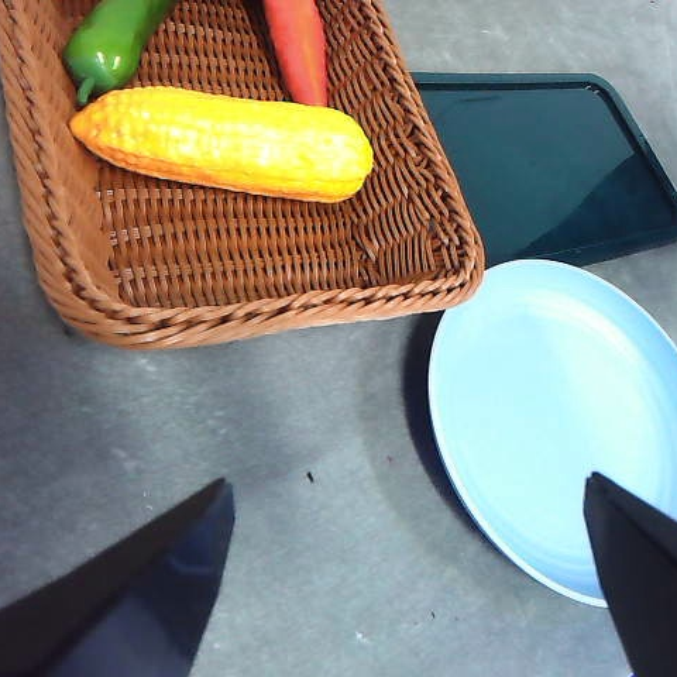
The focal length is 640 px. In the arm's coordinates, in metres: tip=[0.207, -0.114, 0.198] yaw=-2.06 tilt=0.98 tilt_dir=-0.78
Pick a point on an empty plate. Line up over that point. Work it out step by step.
Empty plate: at (573, 425)
Where the gripper would land: (243, 631)
Gap right in the picture: about 0.179 m
Gap up in the picture: about 0.120 m
Picture right, in the arm's axes = (cos(yaw), sin(yaw)) = (cos(-2.06), sin(-2.06)) = (-0.470, -0.883)
Picture up, in the arm's axes = (-sin(yaw), cos(yaw)) = (0.883, -0.470)
Move = gap right * picture right + gap up * picture up = 0.179 * (-0.470, -0.883) + 0.120 * (0.883, -0.470) = (0.022, -0.214) m
New position = tip + move = (0.207, -0.114) + (0.022, -0.214) = (0.229, -0.328) m
Distance to move = sqrt(0.022^2 + (-0.214)^2) = 0.215 m
Already lined up (within 0.02 m)? 0.215 >= 0.02, so no
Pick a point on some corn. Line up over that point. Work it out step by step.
Corn: at (224, 141)
Where the gripper would land: (243, 631)
Gap right in the picture: about -0.047 m
Gap up in the picture: about 0.196 m
Picture right, in the arm's axes = (cos(yaw), sin(yaw)) = (cos(-2.06), sin(-2.06)) = (-0.470, -0.883)
Picture up, in the arm's axes = (-sin(yaw), cos(yaw)) = (0.883, -0.470)
Move = gap right * picture right + gap up * picture up = -0.047 * (-0.470, -0.883) + 0.196 * (0.883, -0.470) = (0.195, -0.051) m
New position = tip + move = (0.207, -0.114) + (0.195, -0.051) = (0.402, -0.165) m
Distance to move = sqrt(0.195^2 + (-0.051)^2) = 0.202 m
Already lined up (within 0.02 m)? 0.202 >= 0.02, so no
